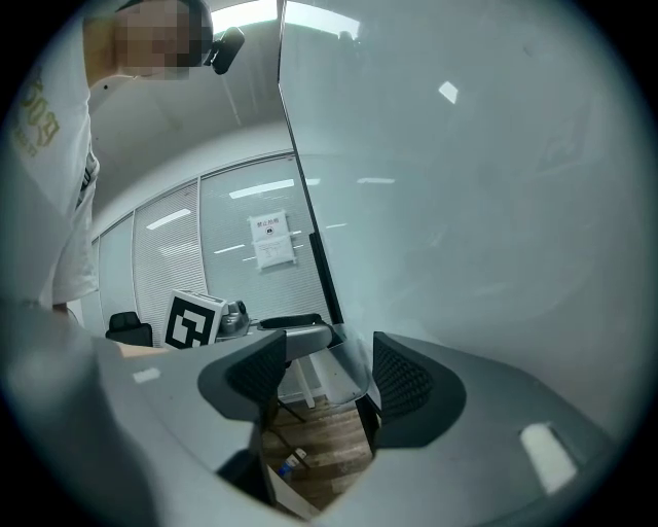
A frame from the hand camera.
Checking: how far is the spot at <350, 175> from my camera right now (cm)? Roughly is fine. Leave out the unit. 13
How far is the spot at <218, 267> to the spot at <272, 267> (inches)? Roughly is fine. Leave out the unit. 19
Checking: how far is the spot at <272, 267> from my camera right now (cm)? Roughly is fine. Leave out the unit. 121
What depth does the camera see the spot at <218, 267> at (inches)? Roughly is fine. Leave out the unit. 45
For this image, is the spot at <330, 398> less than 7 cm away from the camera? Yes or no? no
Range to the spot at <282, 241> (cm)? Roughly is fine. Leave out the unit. 124
